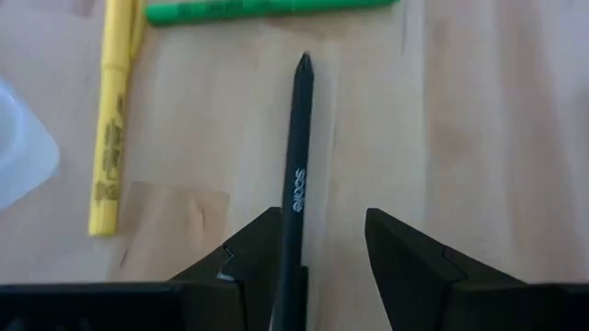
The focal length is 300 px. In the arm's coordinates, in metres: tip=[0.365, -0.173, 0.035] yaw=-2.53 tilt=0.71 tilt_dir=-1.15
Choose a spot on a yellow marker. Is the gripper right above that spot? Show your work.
Yellow marker: pixel (113, 119)
Where the gripper would land: (311, 230)
Offset right in the picture ≈ -0.089 m
Offset up in the picture ≈ 0.045 m
Picture right, in the arm's axes = (cos(yaw), sin(yaw)) = (cos(-2.53), sin(-2.53)) = (-0.819, -0.574)
Picture up, in the arm's axes = (-sin(yaw), cos(yaw)) = (0.574, -0.819)
Move = offset right · picture right + offset up · picture up = -0.089 · (-0.819, -0.574) + 0.045 · (0.574, -0.819) = (0.099, 0.014) m
New position = tip + move = (0.365, -0.173) + (0.099, 0.014) = (0.464, -0.159) m
Distance to move = √(0.099² + 0.014²) = 0.100 m
Lined up (within 0.02 m)? 0.100 ≥ 0.02, so no
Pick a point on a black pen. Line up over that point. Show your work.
Black pen: pixel (294, 184)
Where the gripper would land: (311, 230)
Offset right in the picture ≈ -0.008 m
Offset up in the picture ≈ 0.019 m
Picture right, in the arm's axes = (cos(yaw), sin(yaw)) = (cos(-2.53), sin(-2.53)) = (-0.819, -0.574)
Picture up, in the arm's axes = (-sin(yaw), cos(yaw)) = (0.574, -0.819)
Move = offset right · picture right + offset up · picture up = -0.008 · (-0.819, -0.574) + 0.019 · (0.574, -0.819) = (0.017, -0.011) m
New position = tip + move = (0.365, -0.173) + (0.017, -0.011) = (0.382, -0.184) m
Distance to move = √(0.017² + (-0.011)²) = 0.02025 m
Lined up before moving (within 0.02 m)? 0.02025 ≥ 0.02, so no
